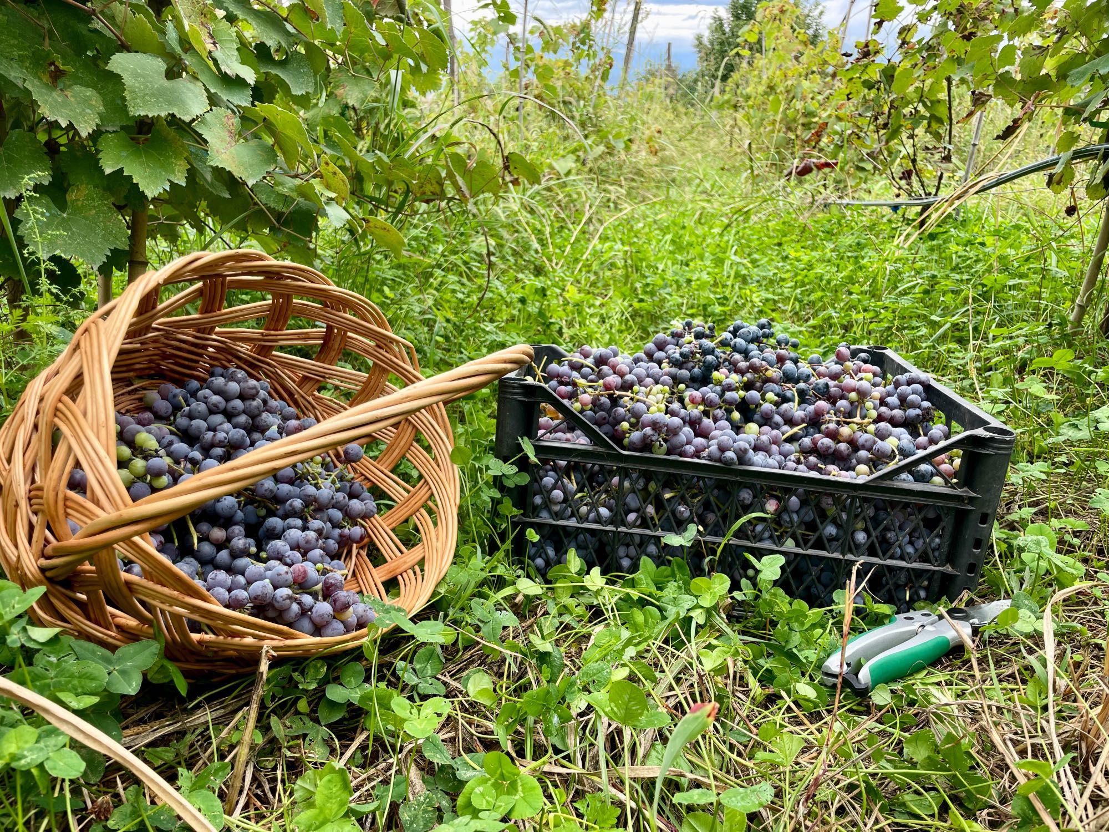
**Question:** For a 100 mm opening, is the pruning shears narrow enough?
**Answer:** yes

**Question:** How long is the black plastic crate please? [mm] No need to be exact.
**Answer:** Estimated 465 mm.

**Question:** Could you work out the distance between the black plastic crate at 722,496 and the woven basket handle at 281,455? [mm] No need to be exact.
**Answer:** About 428 mm, straight-line.

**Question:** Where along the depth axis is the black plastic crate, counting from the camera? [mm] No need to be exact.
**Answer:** Looks like 914 mm.

